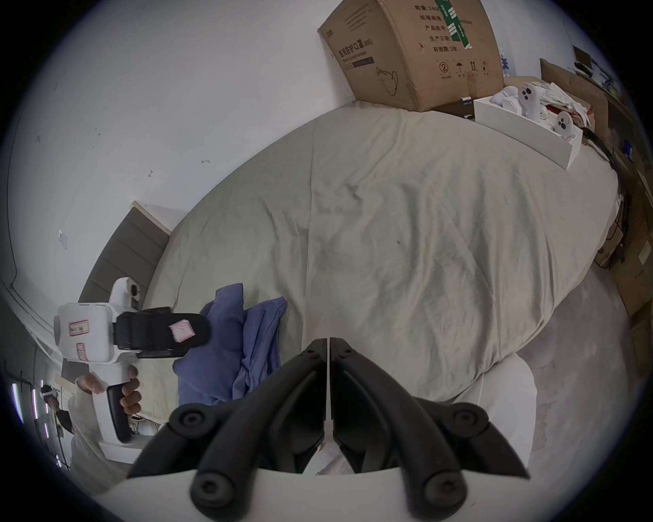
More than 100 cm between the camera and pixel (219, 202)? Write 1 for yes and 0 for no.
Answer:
0
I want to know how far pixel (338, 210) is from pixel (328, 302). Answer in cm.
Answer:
16.7 cm
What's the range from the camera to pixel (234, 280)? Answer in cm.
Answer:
36.2 cm
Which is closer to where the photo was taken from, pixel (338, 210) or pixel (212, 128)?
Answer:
pixel (338, 210)
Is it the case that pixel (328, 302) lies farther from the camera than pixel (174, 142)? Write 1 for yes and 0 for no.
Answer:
0
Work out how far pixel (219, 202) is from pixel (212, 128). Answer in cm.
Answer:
49.6 cm
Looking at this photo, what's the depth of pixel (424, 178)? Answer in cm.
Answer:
28.4 cm
